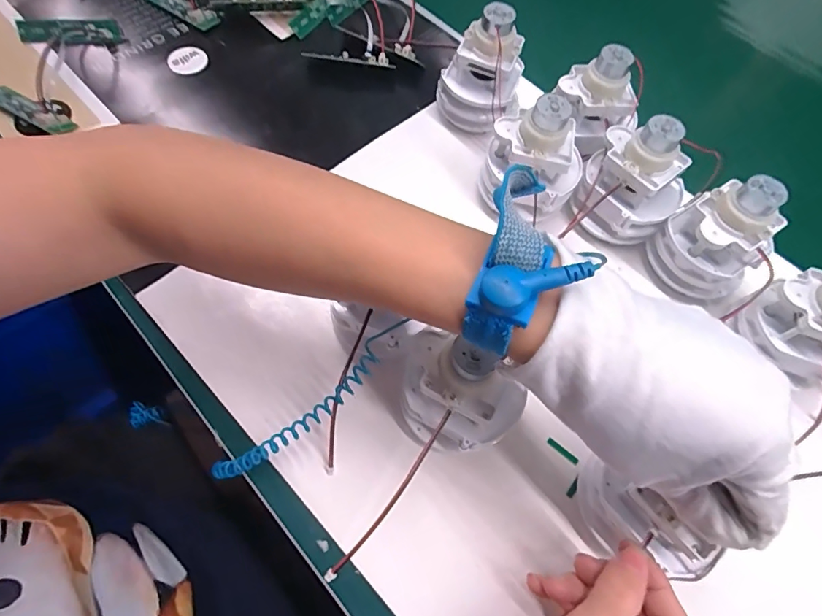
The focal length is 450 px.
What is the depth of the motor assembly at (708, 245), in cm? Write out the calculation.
Edge pixels: (668, 287), (779, 181)
Physical size ≈ 10.4 cm
Apparent size = √((779 − 668)² + (287 − 181)²) = 153 px
Distance = focal length × physical size / apparent size = 450 × 10.4 / 153 = 30.6 cm
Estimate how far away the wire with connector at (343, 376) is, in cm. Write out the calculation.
Edge pixels: (368, 309), (327, 473)
Physical size ≈ 9.6 cm
Apparent size = √((368 − 327)² + (473 − 309)²) = 169 px
Distance = focal length × physical size / apparent size = 450 × 9.6 / 169 = 25.6 cm
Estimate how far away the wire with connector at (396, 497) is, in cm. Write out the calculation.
Edge pixels: (449, 415), (326, 582)
Physical size ≈ 10.5 cm
Apparent size = √((449 − 326)² + (582 − 415)²) = 207 px
Distance = focal length × physical size / apparent size = 450 × 10.5 / 207 = 22.8 cm
